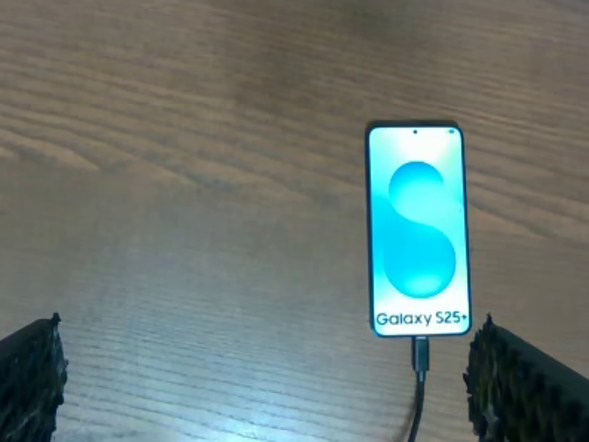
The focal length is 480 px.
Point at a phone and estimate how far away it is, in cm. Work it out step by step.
Location: (419, 235)
Edge pixels: (416, 122), (421, 334)
Size in the image = sqrt((421 - 416)^2 + (334 - 122)^2) = 212 px
Real size ≈ 15.9 cm
Depth = focal length * real size / size in the image = 480 * 15.9 / 212 = 36.0 cm
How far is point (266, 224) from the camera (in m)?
0.362
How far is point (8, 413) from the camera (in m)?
0.079
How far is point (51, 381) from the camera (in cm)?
9.4
